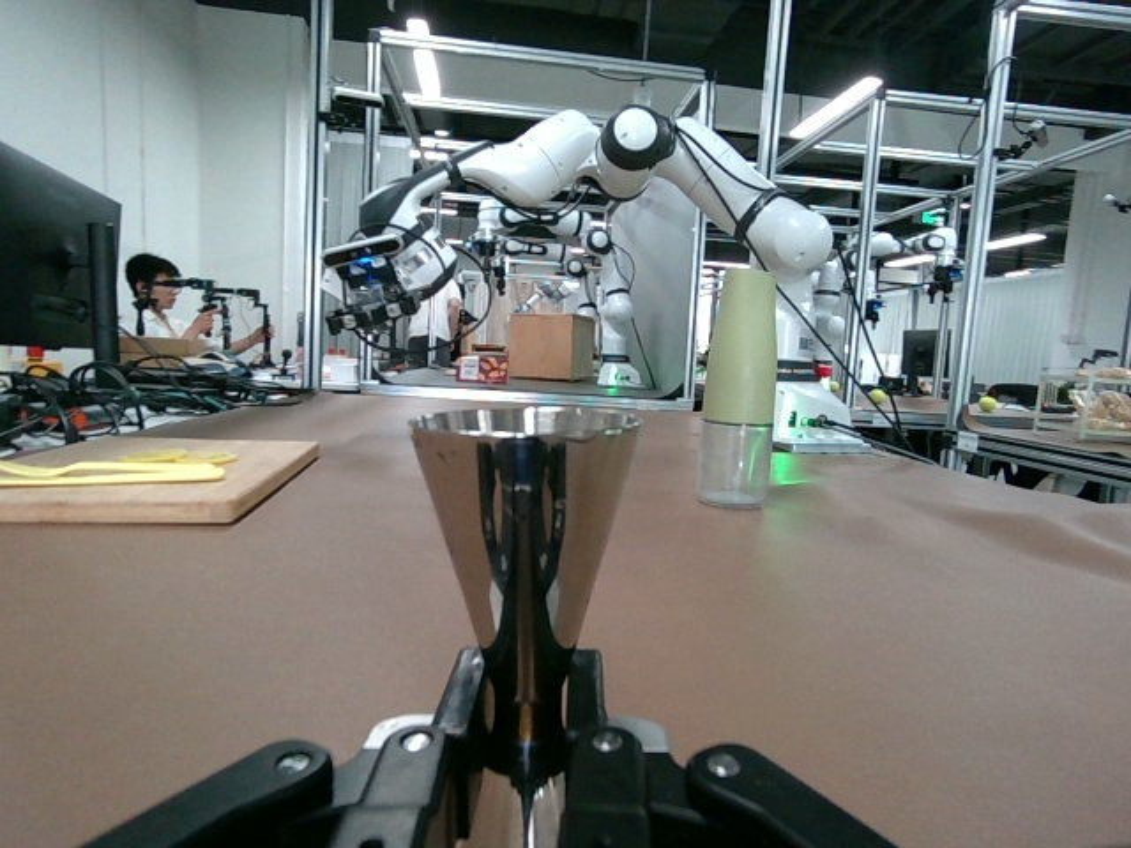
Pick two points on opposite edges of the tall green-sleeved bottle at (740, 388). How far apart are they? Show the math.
Real size ≈ 6.6 cm
Opposite edges: (706, 386), (774, 390)
Size in the image = √((774 − 706)² + (390 − 386)²) = 68 px
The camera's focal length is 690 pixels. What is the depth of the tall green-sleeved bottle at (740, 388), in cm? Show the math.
Distance = focal length × real size / size in the image = 690 × 6.6 / 68 = 67.0 cm
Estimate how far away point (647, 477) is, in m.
0.82
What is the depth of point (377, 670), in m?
0.30
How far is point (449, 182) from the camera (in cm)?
103.1
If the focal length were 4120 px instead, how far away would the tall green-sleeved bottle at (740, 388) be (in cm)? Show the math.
Distance = focal length × real size / size in the image = 4120 × 6.6 / 68 = 399.9 cm
